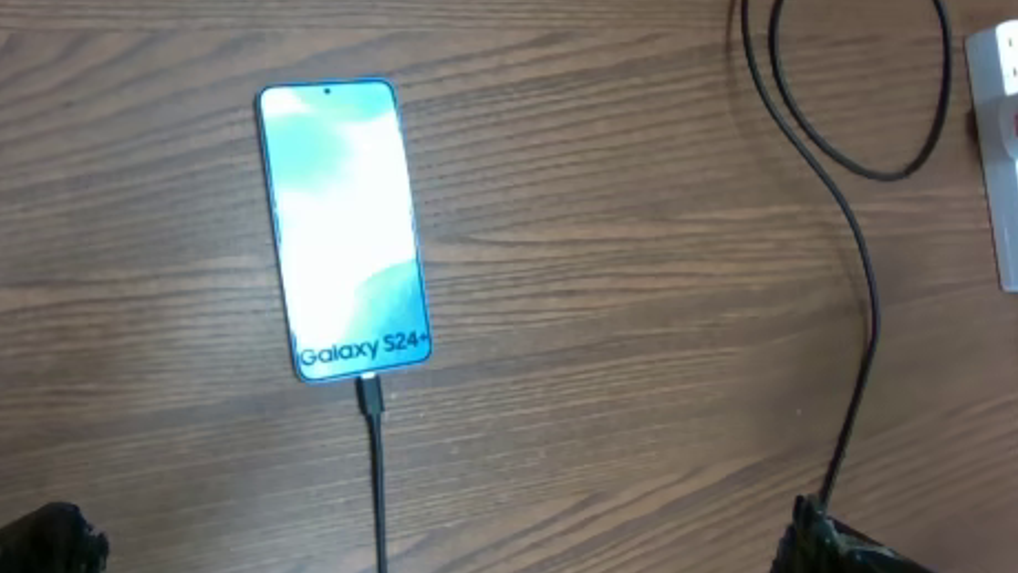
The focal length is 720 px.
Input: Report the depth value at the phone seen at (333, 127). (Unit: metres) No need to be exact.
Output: 0.38
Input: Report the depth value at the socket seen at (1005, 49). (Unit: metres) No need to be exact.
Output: 0.54
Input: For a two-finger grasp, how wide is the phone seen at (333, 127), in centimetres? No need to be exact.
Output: 7
